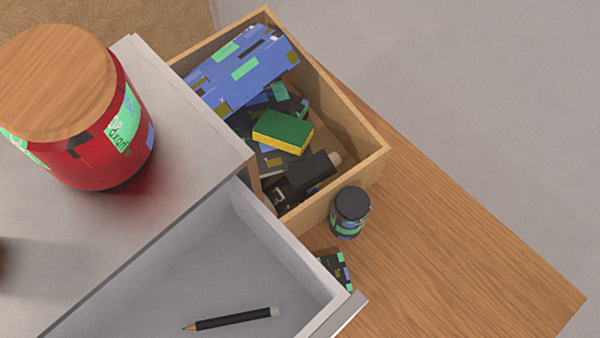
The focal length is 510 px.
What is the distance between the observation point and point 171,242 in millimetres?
468

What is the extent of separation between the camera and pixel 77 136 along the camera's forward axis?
31.2 centimetres

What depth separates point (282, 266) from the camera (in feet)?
1.720

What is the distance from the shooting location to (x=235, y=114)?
101.9 centimetres

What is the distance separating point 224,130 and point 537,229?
64.21 inches

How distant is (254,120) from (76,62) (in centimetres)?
69.8

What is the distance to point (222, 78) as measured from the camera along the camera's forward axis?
35.20 inches

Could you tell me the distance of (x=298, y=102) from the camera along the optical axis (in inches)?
42.21

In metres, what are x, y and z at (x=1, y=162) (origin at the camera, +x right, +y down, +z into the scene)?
(-0.235, -0.005, 0.394)

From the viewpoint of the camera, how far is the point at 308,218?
0.972 meters

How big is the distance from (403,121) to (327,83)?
99.4cm

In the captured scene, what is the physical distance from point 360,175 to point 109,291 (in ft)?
1.913

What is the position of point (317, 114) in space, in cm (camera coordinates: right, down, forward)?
(3.9, -12.0, 113.5)

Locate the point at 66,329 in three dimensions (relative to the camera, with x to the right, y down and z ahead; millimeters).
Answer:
(-200, 137, 432)

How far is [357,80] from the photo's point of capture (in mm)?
1980

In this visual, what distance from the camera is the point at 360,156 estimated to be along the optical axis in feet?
3.462

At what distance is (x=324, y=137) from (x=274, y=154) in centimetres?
19.6
